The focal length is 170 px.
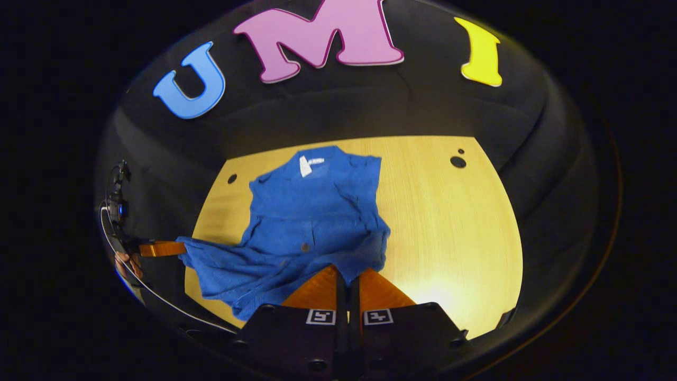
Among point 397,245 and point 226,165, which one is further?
point 226,165

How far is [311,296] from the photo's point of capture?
8.3cm

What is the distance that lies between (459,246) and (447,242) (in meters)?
0.04

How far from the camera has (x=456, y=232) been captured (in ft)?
1.05

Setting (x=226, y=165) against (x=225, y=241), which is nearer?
(x=225, y=241)

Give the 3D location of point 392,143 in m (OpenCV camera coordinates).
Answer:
(0.188, -0.207, 0.553)

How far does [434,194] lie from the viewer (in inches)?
15.74

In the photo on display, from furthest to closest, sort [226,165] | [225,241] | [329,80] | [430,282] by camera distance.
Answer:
[226,165], [225,241], [329,80], [430,282]

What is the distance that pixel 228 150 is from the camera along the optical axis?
0.60 meters

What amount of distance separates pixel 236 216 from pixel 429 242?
585mm

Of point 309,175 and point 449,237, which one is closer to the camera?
point 449,237

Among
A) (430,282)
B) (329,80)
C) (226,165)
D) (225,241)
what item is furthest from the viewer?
(226,165)

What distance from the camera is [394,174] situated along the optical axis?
0.47 meters

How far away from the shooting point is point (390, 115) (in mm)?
443

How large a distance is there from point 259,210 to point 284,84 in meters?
0.42

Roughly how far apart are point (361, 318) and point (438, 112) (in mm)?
566

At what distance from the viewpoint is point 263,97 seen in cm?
37.3

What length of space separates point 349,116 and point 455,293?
0.60 metres

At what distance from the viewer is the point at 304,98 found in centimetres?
39.3

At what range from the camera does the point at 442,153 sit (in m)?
0.48

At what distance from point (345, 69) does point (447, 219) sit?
48.0 cm

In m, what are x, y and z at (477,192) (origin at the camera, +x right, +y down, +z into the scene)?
(0.395, -0.006, 0.368)

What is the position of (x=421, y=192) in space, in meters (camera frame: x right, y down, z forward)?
(0.219, -0.005, 0.414)
